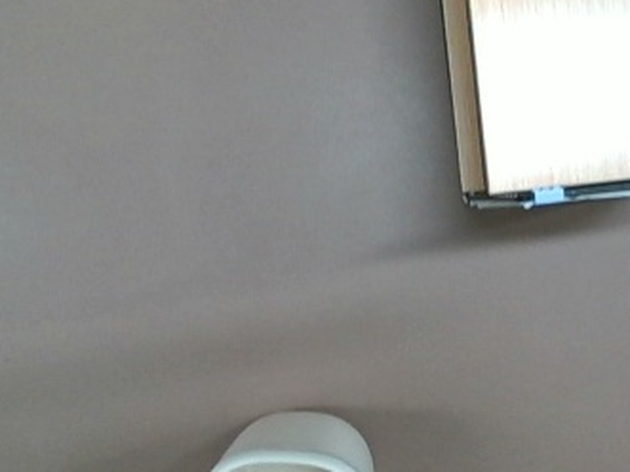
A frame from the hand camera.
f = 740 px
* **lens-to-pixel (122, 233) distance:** 66.4 centimeters
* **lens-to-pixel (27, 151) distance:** 66.8 centimeters
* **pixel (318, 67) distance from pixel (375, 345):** 24.8 centimeters
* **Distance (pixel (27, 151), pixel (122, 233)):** 11.0 centimeters
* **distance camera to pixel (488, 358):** 64.0 centimeters
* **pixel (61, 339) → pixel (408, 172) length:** 34.3 centimeters
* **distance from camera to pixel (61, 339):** 67.3 centimeters
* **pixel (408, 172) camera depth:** 63.9 centimeters
